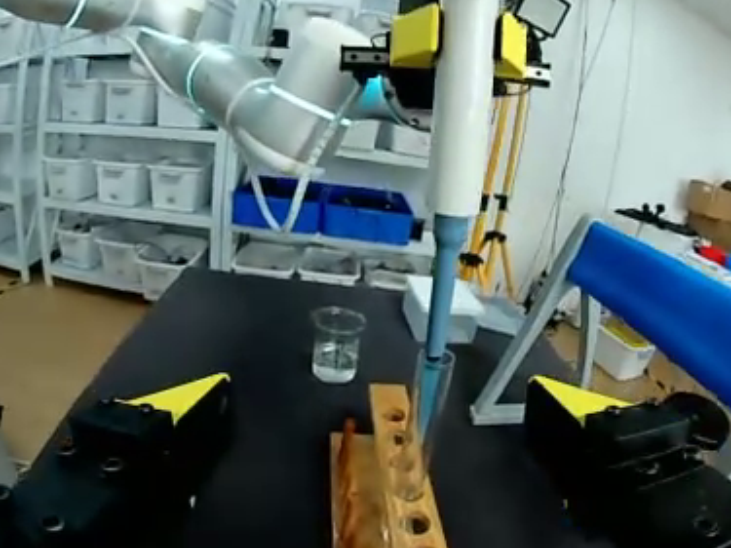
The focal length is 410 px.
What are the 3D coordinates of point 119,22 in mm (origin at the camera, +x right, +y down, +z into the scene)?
(-387, -374, 461)

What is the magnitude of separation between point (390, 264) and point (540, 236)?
106.0cm

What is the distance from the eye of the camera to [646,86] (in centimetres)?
226.6

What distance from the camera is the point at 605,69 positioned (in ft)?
7.282

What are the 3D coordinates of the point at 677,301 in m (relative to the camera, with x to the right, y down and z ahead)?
(0.238, 0.027, 0.249)

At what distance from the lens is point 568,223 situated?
2597 mm

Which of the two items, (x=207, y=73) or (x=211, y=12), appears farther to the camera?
(x=211, y=12)

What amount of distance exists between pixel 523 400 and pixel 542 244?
2.351 m

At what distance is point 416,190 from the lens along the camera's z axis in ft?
7.975

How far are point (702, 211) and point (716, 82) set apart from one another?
1.211 metres

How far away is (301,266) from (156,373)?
1691mm

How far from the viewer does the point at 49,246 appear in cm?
198.6

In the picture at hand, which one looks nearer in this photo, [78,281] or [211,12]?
[211,12]

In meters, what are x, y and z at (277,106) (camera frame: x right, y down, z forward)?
(-0.091, -0.169, 0.388)

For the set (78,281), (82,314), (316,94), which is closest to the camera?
(316,94)

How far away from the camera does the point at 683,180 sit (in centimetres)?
254.2

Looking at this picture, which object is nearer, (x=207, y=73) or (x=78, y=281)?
(x=207, y=73)

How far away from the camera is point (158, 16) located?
498 mm

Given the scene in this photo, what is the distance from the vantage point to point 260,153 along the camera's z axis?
1.352 ft

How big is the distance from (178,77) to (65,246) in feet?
6.902

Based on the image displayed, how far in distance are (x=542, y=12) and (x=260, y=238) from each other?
187.1 cm

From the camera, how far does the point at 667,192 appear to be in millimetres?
2569

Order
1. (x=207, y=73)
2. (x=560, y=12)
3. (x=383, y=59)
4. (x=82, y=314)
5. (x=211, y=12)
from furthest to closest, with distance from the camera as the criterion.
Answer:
1. (x=82, y=314)
2. (x=211, y=12)
3. (x=560, y=12)
4. (x=207, y=73)
5. (x=383, y=59)
